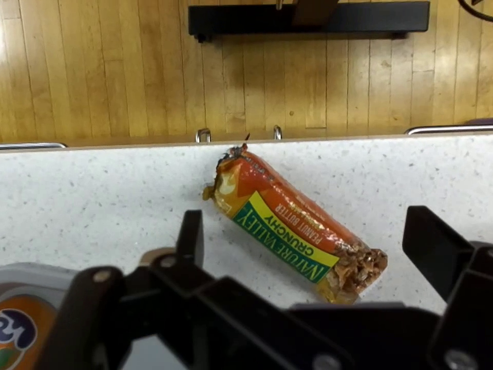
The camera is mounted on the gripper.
> How wide is the bar, so I know how far to open the claw in m? No need to be exact.
0.04m.
> What is the longest dimension of the bar in m? No need to be exact.
0.12m.
> So how far away from us is the bar in this picture in m? No need to be exact.
0.23m.
